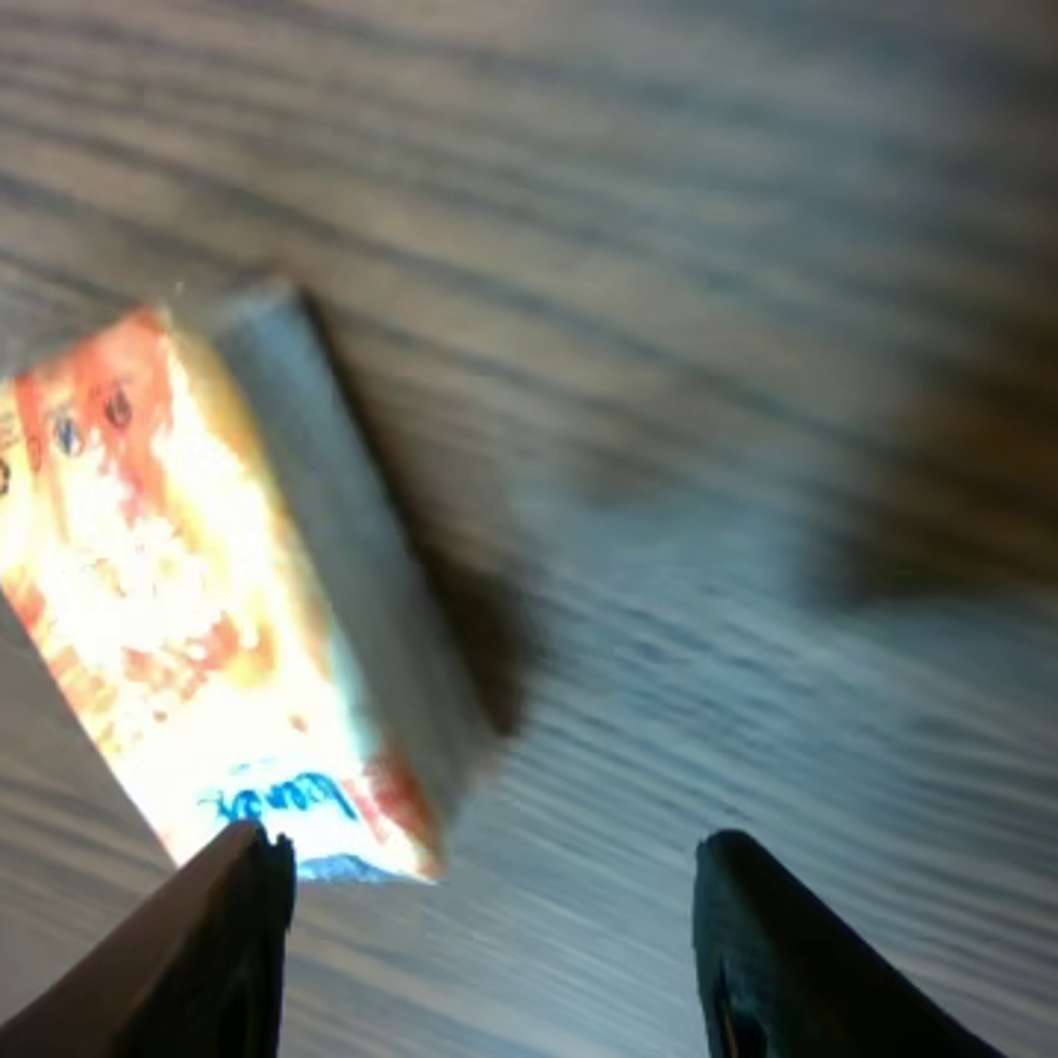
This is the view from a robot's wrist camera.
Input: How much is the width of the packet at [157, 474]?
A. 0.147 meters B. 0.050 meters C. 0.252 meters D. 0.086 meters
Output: B. 0.050 meters
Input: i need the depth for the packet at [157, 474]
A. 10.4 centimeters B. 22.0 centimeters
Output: A. 10.4 centimeters
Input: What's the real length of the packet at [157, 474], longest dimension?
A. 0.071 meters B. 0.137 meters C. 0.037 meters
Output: A. 0.071 meters
